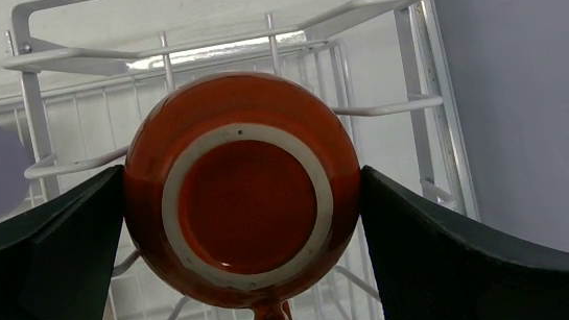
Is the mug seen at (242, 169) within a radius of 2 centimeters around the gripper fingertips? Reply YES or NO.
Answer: NO
